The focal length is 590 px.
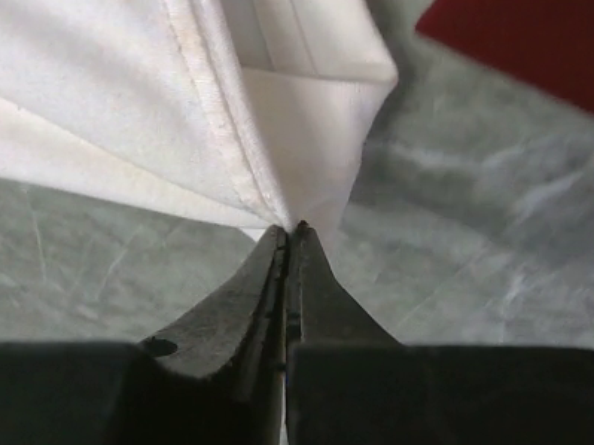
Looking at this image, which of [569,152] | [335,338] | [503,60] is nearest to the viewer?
[335,338]

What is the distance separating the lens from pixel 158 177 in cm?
17.4

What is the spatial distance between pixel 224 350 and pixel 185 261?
5.50 inches

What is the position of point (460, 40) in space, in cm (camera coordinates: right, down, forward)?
(3.0, -3.3, 10.2)

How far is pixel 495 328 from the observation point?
0.188 metres

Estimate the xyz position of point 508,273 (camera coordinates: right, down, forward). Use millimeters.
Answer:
(63, 15, 175)

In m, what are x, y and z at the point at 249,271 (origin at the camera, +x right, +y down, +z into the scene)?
(-0.009, 0.009, 0.111)

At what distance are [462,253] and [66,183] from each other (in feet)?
0.413

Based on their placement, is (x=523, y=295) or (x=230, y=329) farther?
(x=523, y=295)

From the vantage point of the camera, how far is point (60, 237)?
224 millimetres

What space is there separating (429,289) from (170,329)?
0.117 meters

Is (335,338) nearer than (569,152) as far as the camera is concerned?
Yes

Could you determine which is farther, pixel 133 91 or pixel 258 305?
pixel 133 91

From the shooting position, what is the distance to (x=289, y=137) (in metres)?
0.155

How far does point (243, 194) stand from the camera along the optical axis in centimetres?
15.3

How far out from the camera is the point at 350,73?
14.8 cm

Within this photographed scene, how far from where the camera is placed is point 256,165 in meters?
0.149

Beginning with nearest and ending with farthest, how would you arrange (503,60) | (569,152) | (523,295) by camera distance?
(503,60) → (569,152) → (523,295)

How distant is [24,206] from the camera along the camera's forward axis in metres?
0.220

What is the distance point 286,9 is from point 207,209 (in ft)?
0.204

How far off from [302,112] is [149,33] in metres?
0.045

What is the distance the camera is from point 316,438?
3.2cm

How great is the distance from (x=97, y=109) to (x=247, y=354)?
0.352 feet
